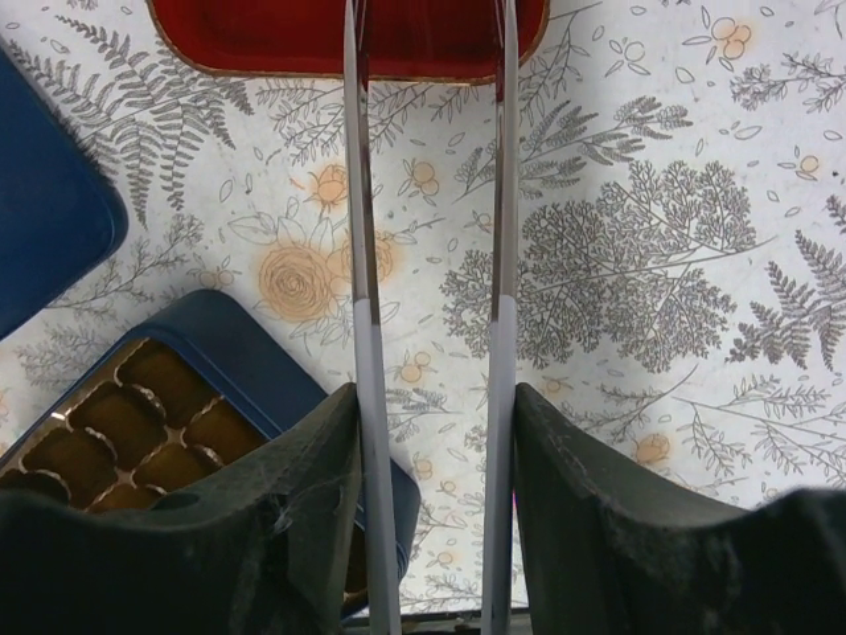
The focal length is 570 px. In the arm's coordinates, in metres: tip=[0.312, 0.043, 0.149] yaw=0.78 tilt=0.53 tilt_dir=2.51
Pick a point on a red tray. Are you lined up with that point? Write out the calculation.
Red tray: pixel (271, 40)
Spot straight below the gripper: (467, 259)
Gap right in the picture ≈ -0.089 m
Gap up in the picture ≈ 0.101 m
Picture right, in the arm's axes = (cos(yaw), sin(yaw)) = (cos(0.78), sin(0.78)) = (0.711, 0.703)
Picture up, in the arm's axes = (-sin(yaw), cos(yaw)) = (-0.703, 0.711)
Move = gap right × picture right + gap up × picture up = -0.089 × (0.711, 0.703) + 0.101 × (-0.703, 0.711) = (-0.134, 0.009) m
Target = tip + move = (0.312, 0.043) + (-0.134, 0.009) = (0.178, 0.052) m
Length of the move = √((-0.134)² + 0.009²) = 0.134 m
Lined up (within 0.02 m)? 0.134 ≥ 0.02, so no
